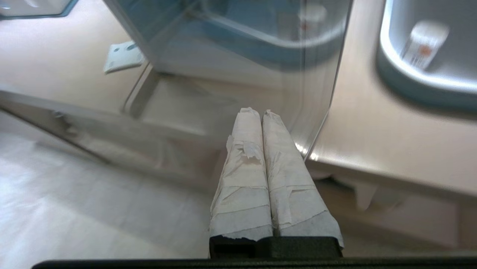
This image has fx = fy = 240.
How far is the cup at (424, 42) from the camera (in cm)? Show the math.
True span: about 4.8 cm
Edge pixels: (410, 33), (437, 51)
Span in pixels = sqrt((437 - 410)^2 + (51 - 33)^2) = 32 px
Depth = focal length * true span / span in pixels = 240 * 4.8 / 32 = 36.0 cm
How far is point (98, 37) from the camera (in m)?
0.703
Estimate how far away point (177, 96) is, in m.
0.522
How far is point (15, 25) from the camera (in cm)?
86.7
